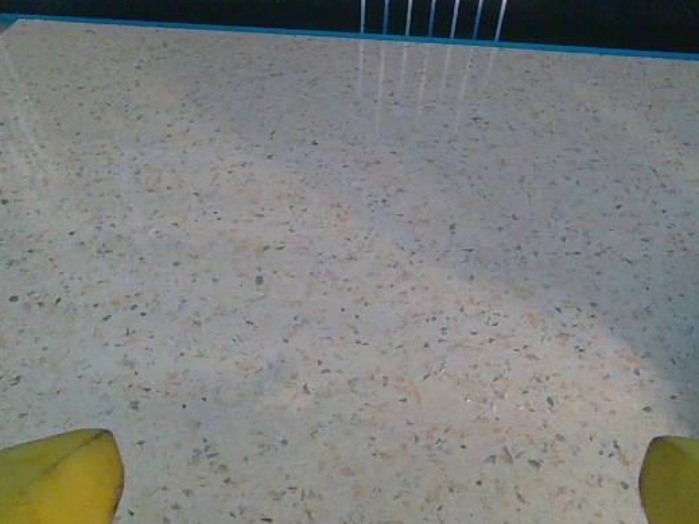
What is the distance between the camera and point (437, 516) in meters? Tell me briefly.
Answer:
Close to 0.161 m.
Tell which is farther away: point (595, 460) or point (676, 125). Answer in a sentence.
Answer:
I'd go with point (676, 125).
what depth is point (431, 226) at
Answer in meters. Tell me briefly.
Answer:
0.253 m or so.
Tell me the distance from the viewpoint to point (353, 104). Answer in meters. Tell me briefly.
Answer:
Roughly 0.331 m from the viewpoint.
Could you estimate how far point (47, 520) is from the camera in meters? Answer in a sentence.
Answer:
It's 0.077 m away.
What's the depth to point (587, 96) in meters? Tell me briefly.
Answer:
Close to 0.347 m.
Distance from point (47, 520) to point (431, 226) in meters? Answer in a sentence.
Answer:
It's about 0.203 m.
